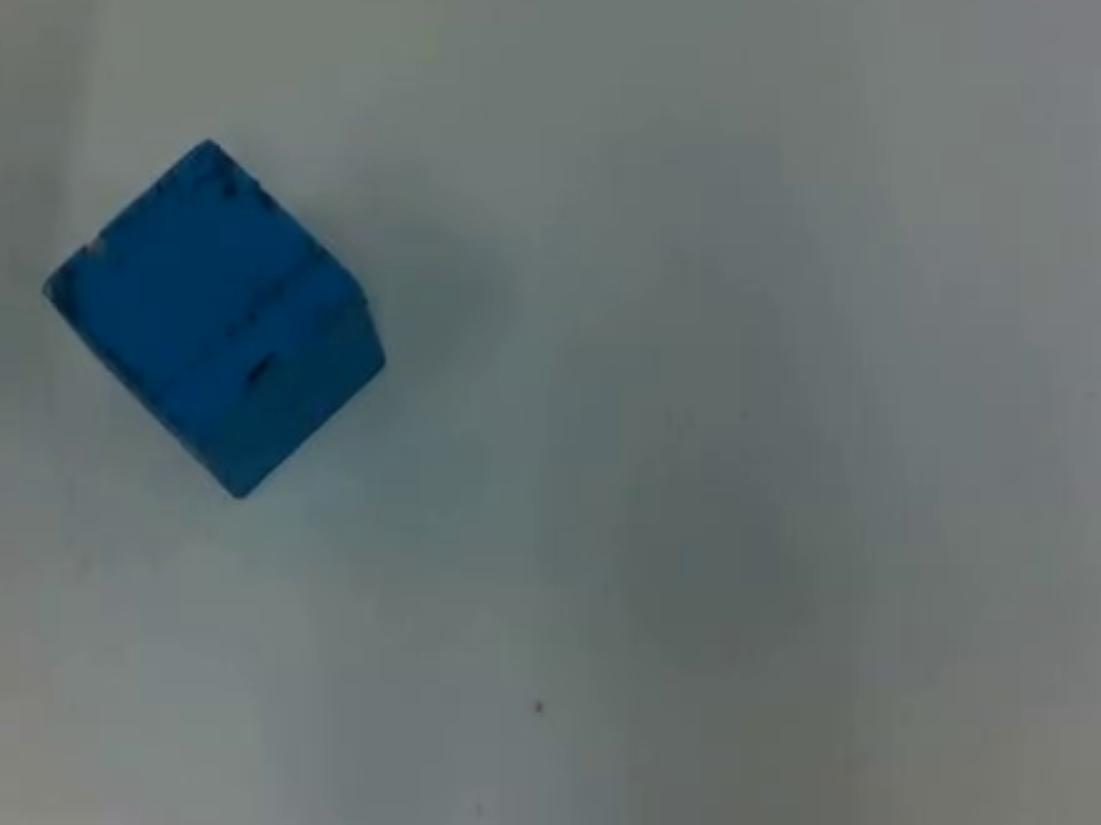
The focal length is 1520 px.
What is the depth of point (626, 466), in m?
0.358
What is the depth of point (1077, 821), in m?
0.333
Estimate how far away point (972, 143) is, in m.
0.371
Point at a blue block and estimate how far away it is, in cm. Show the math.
Pixel: (213, 306)
Edges: (126, 211), (323, 421)
Apparent size = sqrt((323 - 126)^2 + (421 - 211)^2) = 288 px
True size ≈ 6.4 cm
Depth = focal length * true size / apparent size = 1520 * 6.4 / 288 = 33.8 cm
